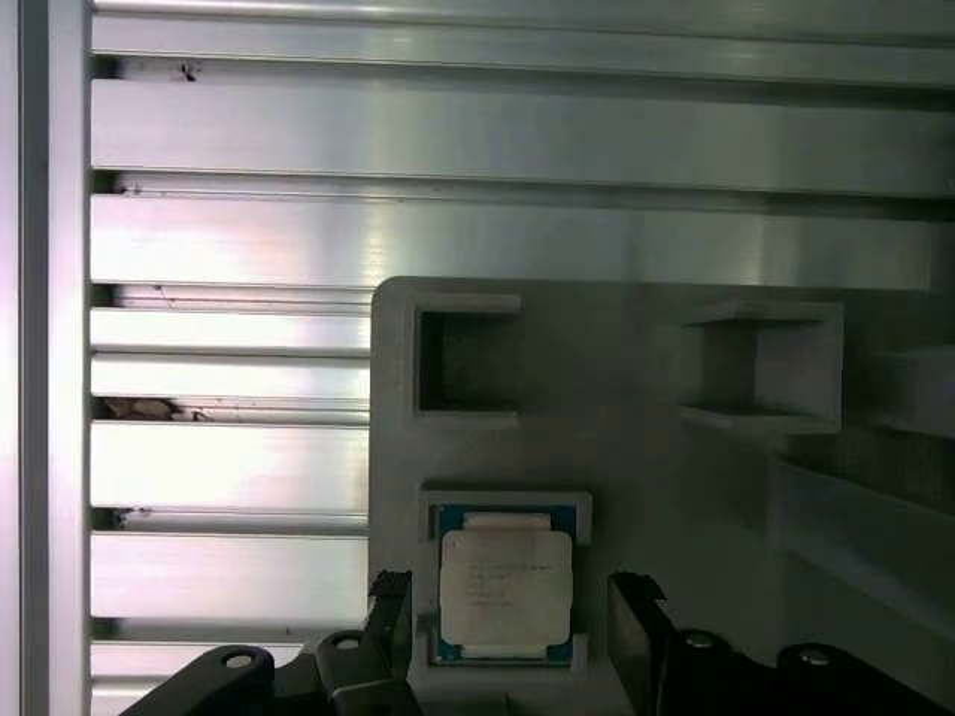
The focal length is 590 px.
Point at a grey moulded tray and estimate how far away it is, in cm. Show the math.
Position in the image: (770, 354)
Edges: (701, 367), (841, 369)
Apparent size = √((841 - 701)² + (369 - 367)²) = 140 px
Real size ≈ 4.6 cm
Distance from the camera = focal length · real size / apparent size = 590 · 4.6 / 140 = 19.4 cm
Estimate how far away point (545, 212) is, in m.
0.207
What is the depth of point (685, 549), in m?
0.208
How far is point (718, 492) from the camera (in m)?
0.207
